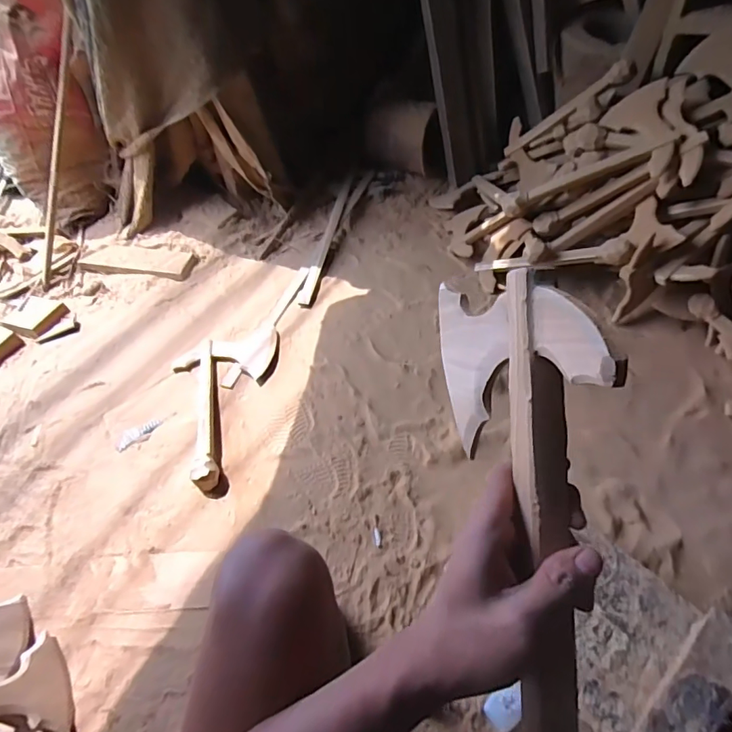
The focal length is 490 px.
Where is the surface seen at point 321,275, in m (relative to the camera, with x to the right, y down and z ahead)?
(-0.119, -0.243, 1.289)

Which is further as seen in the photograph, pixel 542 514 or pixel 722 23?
pixel 722 23

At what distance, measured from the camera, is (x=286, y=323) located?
1196mm

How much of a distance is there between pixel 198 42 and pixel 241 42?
0.111 metres

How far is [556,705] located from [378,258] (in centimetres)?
118.1

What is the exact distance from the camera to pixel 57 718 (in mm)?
700

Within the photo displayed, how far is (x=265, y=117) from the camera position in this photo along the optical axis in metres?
1.288

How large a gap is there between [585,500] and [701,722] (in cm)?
39.4

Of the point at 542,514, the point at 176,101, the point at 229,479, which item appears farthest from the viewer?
the point at 176,101

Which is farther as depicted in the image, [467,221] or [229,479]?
[467,221]

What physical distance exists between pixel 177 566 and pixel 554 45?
1571 mm

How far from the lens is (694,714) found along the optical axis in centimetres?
57.8

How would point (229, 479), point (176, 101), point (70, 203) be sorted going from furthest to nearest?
point (70, 203)
point (176, 101)
point (229, 479)

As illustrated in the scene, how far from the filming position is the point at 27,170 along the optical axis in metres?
1.377

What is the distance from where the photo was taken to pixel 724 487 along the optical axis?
0.931m

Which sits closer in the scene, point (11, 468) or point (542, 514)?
point (542, 514)

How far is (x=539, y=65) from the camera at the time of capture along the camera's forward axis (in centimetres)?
135.2

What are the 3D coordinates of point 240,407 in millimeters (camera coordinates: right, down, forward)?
(-273, 89, 1067)

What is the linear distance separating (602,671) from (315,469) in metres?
0.556

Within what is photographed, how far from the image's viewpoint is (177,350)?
1154 millimetres

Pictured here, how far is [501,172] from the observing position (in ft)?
4.731

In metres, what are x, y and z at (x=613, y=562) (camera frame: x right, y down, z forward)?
(0.347, 0.274, 0.702)

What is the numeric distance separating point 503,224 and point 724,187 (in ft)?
1.553
